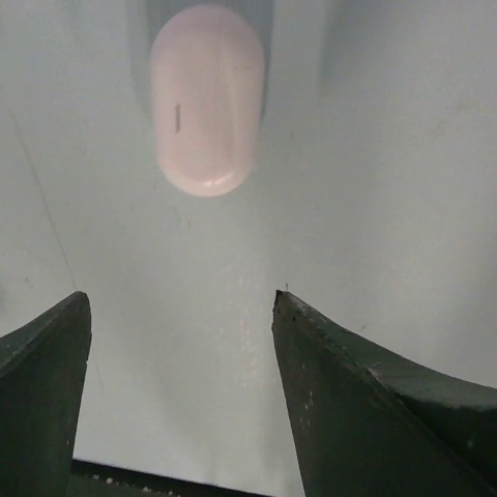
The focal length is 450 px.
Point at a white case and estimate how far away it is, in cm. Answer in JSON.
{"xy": [206, 98], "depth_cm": 15.4}
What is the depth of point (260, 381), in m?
0.256
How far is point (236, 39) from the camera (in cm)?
15.4
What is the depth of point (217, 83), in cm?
15.4
